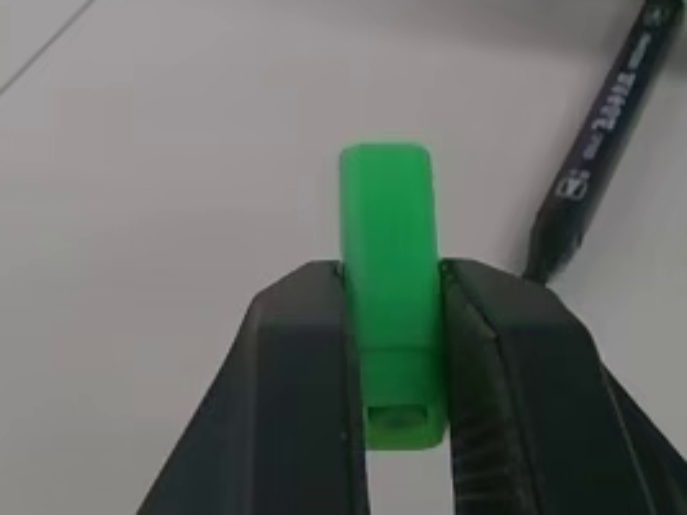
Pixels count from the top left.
Operator: What's the depth to pixel (x=39, y=11)? (in cm)
Robot: 30.2 centimetres
Operator: Compute the norm of the vector from pixel (x=641, y=70) to pixel (x=353, y=426). (in cm)
Robot: 18.1 centimetres
Operator: What's the distance to pixel (x=551, y=117) from the camera position? (in cm)
Robot: 23.7 centimetres
Operator: What distance is pixel (x=302, y=487) from the camera at? (in cm)
Robot: 6.6 centimetres
Operator: Looking at this photo, what's the depth of pixel (x=256, y=433)? (in cm)
Robot: 7.0 centimetres
Operator: Could you estimate how far pixel (x=353, y=426) is from the camera? (in cm)
Robot: 7.1 centimetres
Operator: Please report the distance between the lens and pixel (x=554, y=263). (in cm)
Robot: 19.9 centimetres
